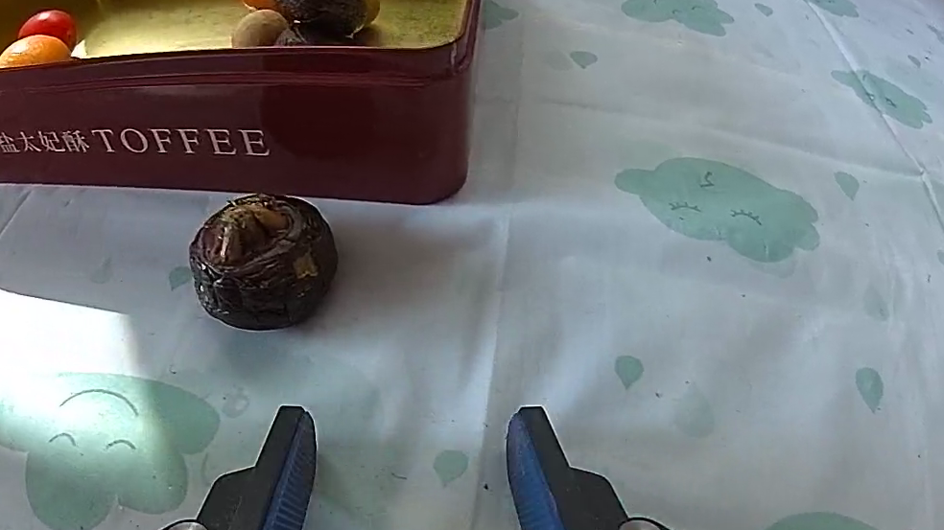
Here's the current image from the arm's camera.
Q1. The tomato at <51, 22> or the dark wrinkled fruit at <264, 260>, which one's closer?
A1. That's the dark wrinkled fruit.

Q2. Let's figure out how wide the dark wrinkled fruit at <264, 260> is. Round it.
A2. I'd estimate 0.04 m.

